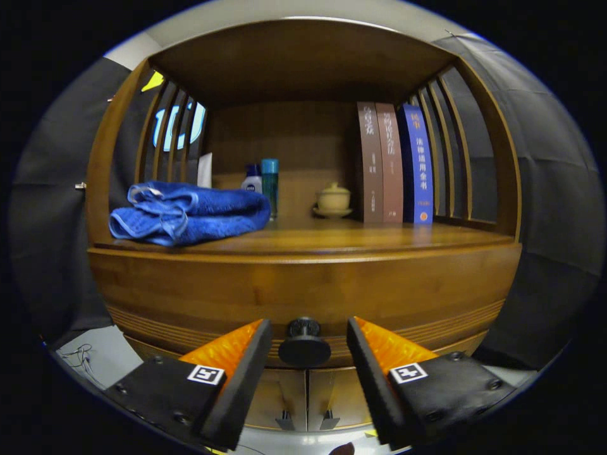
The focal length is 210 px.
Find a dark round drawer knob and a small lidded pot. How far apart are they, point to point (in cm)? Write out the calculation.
Dark round drawer knob: pixel (305, 345), depth ~ 12.1 cm
Small lidded pot: pixel (333, 199), depth ~ 40.4 cm
Difference in the image plane ~ 17.5 cm
Depth difference = 40.4 - 12.1 = 28.3 cm
Straight-line distance = sqrt(difference in the image plane**2 + depth difference**2) = sqrt(17.5**2 + 28.3**2) = 33.3 cm
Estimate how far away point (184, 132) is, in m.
0.350
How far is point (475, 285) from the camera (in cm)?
16.2
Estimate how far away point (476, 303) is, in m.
0.166
